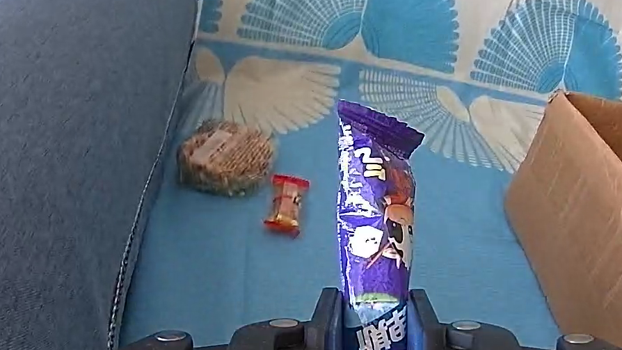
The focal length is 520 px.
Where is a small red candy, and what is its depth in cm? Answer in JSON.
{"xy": [288, 202], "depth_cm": 40.6}
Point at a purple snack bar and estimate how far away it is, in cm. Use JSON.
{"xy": [375, 211], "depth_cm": 15.2}
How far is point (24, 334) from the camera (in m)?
0.137
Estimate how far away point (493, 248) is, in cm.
44.3
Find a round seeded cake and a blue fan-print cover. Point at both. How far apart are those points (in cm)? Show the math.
Round seeded cake: at (225, 156), depth: about 41.5 cm
Blue fan-print cover: at (463, 241), depth: about 44.2 cm
Offset in the image plane: about 21.2 cm
Depth offset = 44.2 - 41.5 = 2.7 cm
Straight-line distance = sqrt(offset in the image plane^2 + depth offset^2) = sqrt(21.2^2 + 2.7^2) = 21.4 cm
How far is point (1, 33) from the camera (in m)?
0.205
